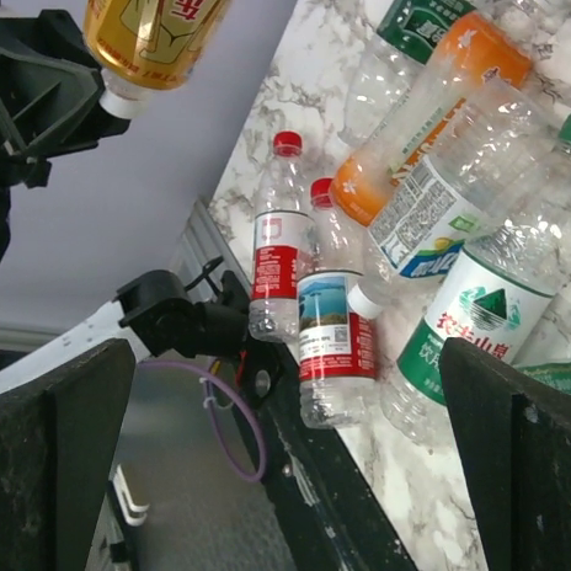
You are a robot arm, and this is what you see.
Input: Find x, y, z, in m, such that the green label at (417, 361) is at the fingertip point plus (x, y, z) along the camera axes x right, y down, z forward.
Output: (0.078, 0.034, 0.195)
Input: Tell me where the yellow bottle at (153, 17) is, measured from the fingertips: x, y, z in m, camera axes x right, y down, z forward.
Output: (-0.071, -0.150, 0.118)
